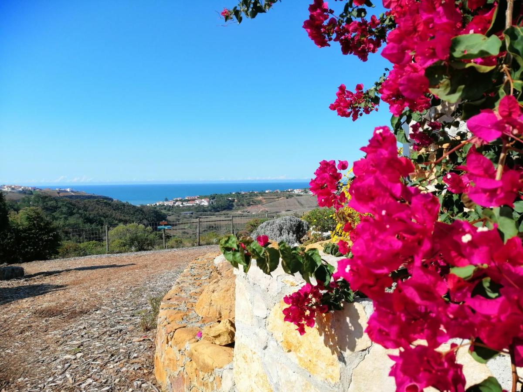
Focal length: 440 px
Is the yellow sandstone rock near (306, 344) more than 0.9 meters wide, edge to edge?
No
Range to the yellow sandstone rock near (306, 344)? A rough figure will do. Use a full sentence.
The image puts the yellow sandstone rock near (306, 344) at a depth of 1.9 meters.
